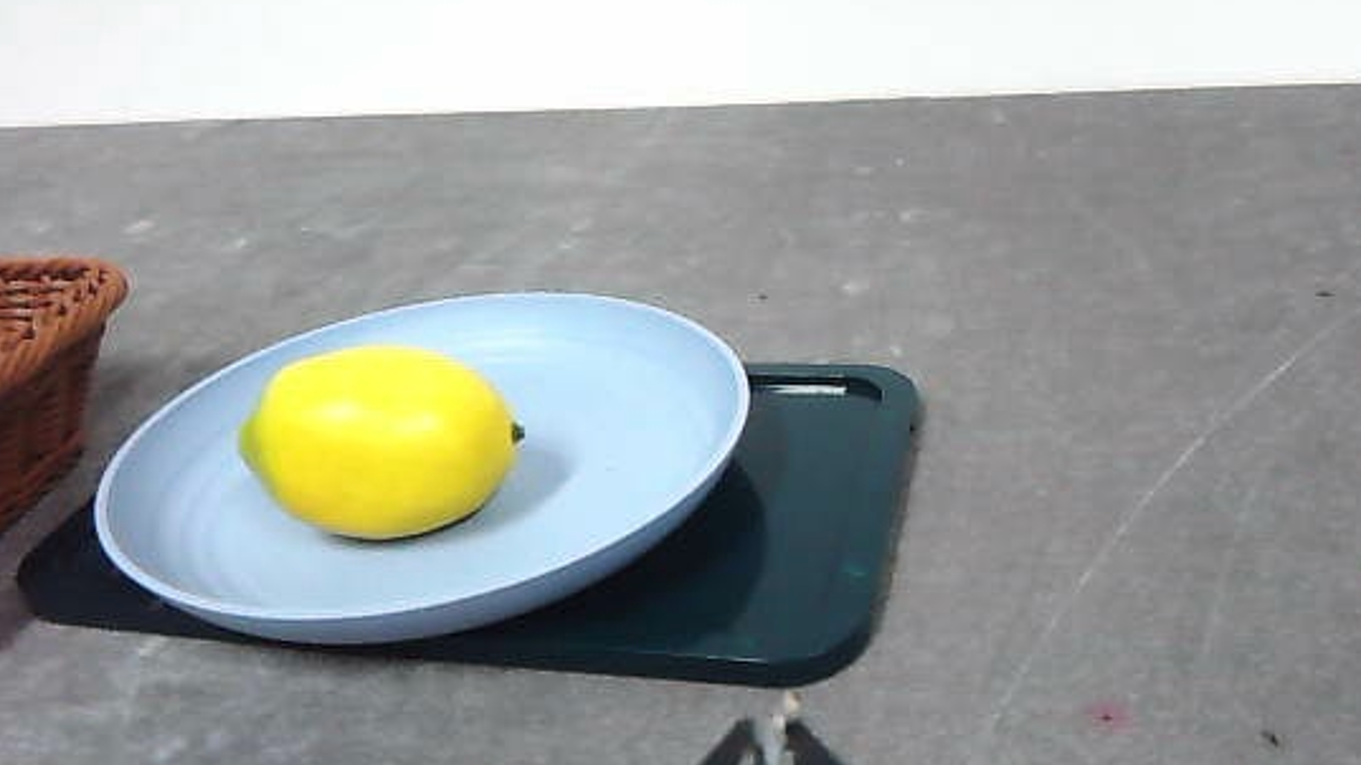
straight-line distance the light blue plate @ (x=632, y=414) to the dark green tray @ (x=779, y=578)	3.9 inches
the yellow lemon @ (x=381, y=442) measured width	3.0 inches
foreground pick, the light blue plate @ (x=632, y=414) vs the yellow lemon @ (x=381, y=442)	the yellow lemon
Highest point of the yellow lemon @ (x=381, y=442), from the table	2.4 inches
